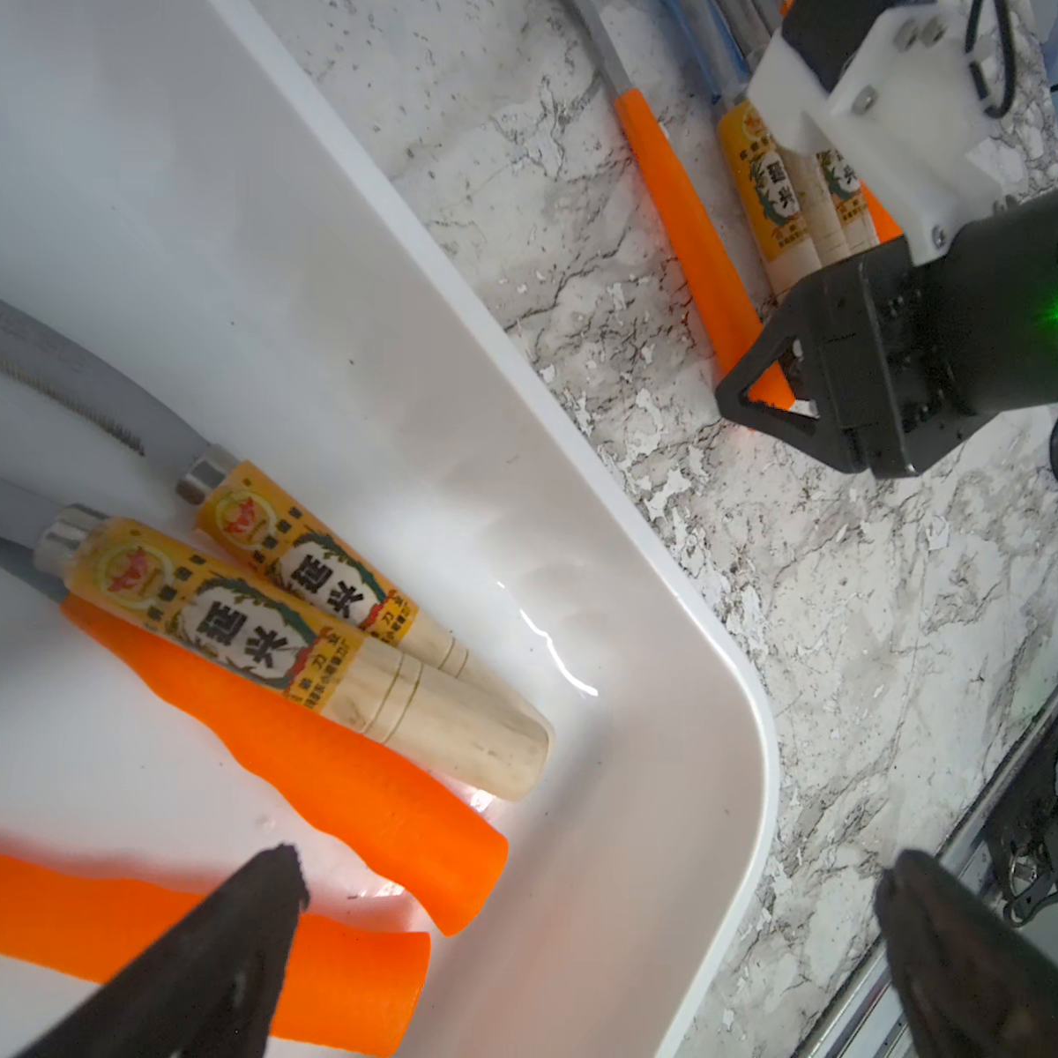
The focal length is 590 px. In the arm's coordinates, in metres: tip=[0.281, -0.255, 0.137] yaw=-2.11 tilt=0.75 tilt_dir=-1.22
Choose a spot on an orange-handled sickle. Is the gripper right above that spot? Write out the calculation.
Orange-handled sickle: at (352, 784)
Where the gripper would land: (429, 753)
Offset right in the image ≈ -0.015 m
Offset up in the image ≈ -0.011 m
Image right, in the arm's axes = (cos(yaw), sin(yaw)) = (cos(-2.11), sin(-2.11)) = (-0.513, -0.858)
Image up, in the arm's axes = (-sin(yaw), cos(yaw)) = (0.858, -0.513)
Move = offset right * image right + offset up * image up = -0.015 * (-0.513, -0.858) + (-0.011) * (0.858, -0.513) = (-0.002, 0.019) m
New position = tip + move = (0.281, -0.255) + (-0.002, 0.019) = (0.279, -0.236) m
Length of the move = sqrt((-0.002)^2 + 0.019^2) = 0.019 m
Lined up (within 0.02 m)? 0.019 < 0.02, so yes
